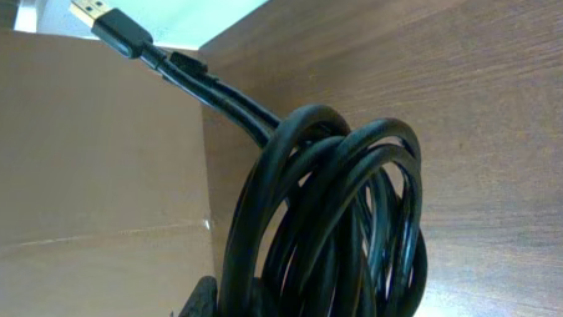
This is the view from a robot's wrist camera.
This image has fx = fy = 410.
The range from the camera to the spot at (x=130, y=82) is 33.6 in.
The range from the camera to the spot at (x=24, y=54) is 28.3 in.
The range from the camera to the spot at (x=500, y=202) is 18.3 in.
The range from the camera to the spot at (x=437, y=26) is 20.1 in.
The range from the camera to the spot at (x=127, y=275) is 31.6 in.
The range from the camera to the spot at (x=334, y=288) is 4.4 in.
